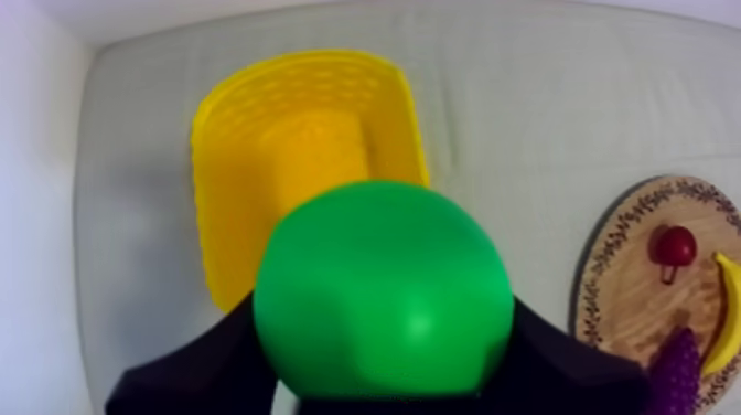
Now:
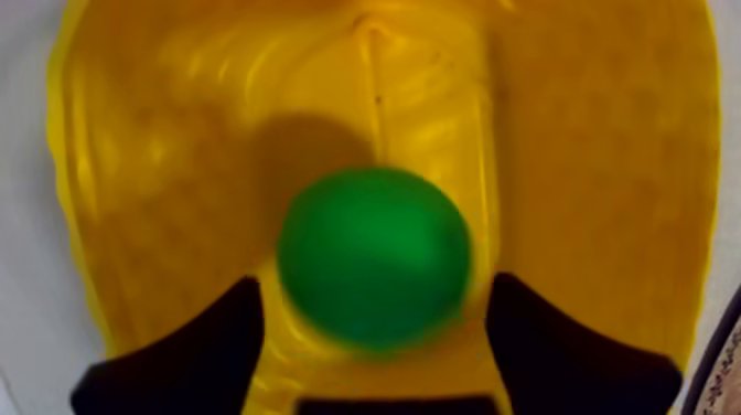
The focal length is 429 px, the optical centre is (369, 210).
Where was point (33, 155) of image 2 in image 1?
[147, 194]
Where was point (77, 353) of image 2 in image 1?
[151, 309]
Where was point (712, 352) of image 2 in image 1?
[573, 311]
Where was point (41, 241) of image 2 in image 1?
[144, 240]
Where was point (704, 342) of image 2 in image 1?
[559, 302]
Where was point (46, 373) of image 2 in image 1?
[124, 328]
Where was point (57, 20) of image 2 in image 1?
[167, 129]
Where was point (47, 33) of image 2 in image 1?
[161, 135]
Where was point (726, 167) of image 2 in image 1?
[534, 180]
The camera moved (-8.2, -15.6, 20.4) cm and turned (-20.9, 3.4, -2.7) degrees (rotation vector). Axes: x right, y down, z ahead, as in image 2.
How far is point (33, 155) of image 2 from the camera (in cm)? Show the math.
Same point in image 1: (147, 194)
Lens distortion: too large to triangulate
Depth by eye: about 19.4 cm
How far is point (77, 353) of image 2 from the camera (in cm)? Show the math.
Same point in image 1: (151, 309)
Lens distortion: too large to triangulate
Depth by eye: about 22.7 cm
